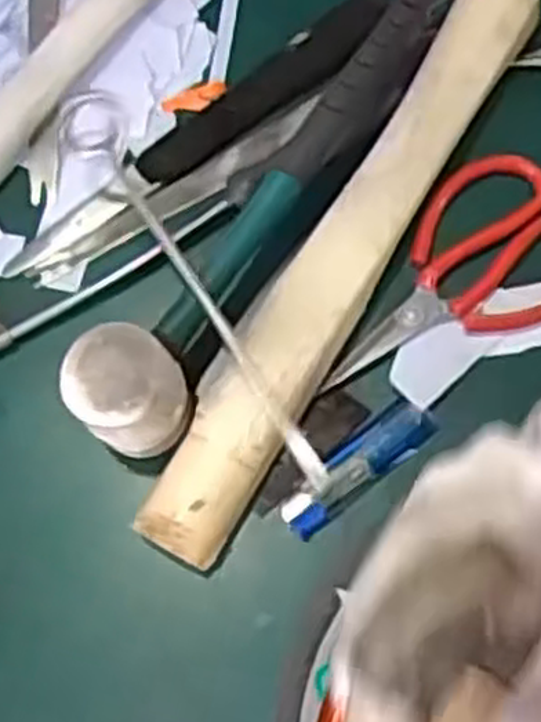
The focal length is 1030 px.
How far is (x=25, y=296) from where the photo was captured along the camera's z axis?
0.520m

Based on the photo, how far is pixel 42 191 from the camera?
54.5 centimetres

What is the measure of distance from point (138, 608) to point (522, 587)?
0.299 metres

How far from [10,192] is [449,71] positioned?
23.6cm

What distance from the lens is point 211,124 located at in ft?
1.748

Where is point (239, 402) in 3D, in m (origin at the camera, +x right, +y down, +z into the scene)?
(-0.014, 0.019, 0.471)

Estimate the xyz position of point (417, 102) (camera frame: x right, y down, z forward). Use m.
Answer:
(0.074, -0.131, 0.511)

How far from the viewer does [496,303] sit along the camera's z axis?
50.5 centimetres

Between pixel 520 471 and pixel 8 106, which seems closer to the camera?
pixel 520 471

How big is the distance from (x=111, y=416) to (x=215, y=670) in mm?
133

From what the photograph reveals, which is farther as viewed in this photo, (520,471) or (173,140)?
(173,140)

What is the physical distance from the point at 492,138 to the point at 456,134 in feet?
0.091

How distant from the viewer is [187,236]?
20.15 inches

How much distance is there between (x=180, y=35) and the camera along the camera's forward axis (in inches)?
21.64

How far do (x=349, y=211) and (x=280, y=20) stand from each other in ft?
0.432

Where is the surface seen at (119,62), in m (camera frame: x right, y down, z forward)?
(-0.080, -0.158, 0.543)

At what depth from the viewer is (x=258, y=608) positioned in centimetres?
48.1

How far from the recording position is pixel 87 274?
0.523 m

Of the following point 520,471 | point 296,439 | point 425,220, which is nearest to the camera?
point 520,471

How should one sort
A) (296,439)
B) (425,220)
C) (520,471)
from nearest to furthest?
(520,471)
(296,439)
(425,220)

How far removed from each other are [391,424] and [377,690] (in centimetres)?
27.2

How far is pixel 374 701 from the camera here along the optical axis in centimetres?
22.0

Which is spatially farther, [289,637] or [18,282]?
[18,282]
